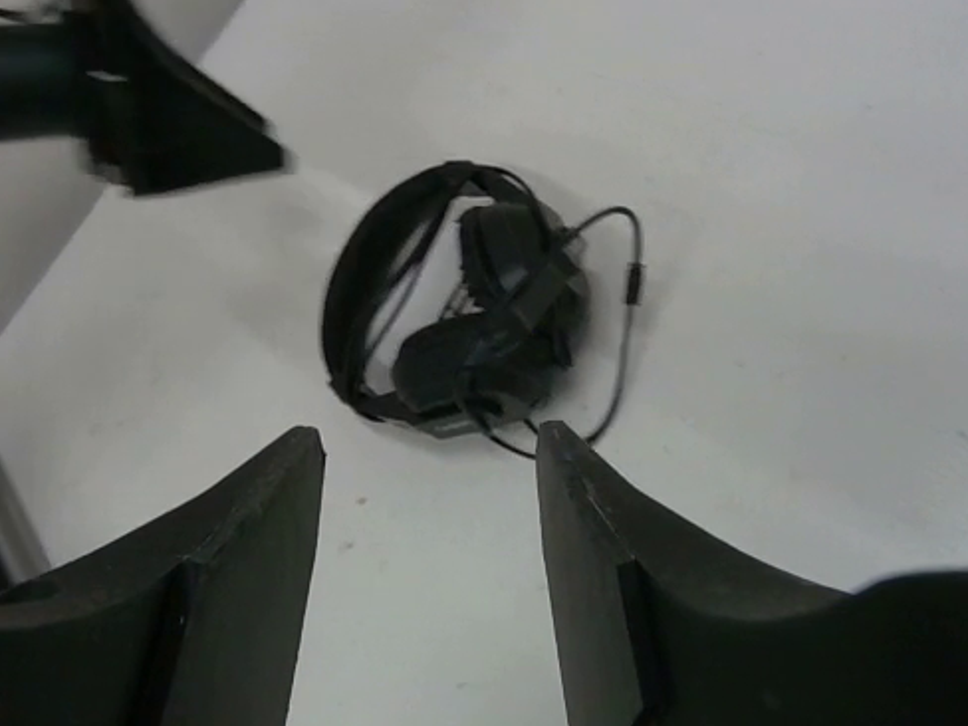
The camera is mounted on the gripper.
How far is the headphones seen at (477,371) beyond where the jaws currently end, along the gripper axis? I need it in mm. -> roughly 150 mm
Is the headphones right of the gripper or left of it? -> right
